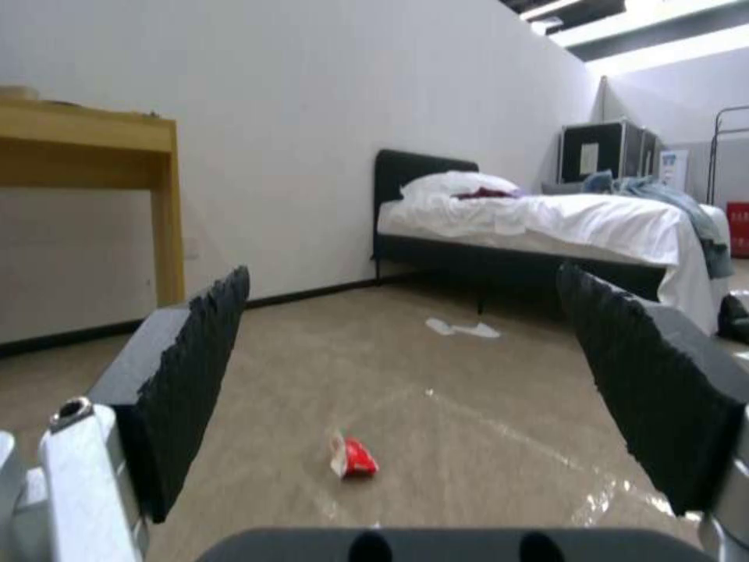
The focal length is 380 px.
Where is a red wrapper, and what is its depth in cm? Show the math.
Pixel: (352, 459)
Edges: (351, 438), (355, 473)
Apparent size = sqrt((355 - 351)**2 + (473 - 438)**2) = 35 px
True size ~ 9.6 cm
Depth = focal length * true size / apparent size = 380 * 9.6 / 35 = 104.2 cm
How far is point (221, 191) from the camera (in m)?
2.26
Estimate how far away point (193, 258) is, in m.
2.19
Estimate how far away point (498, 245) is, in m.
2.27
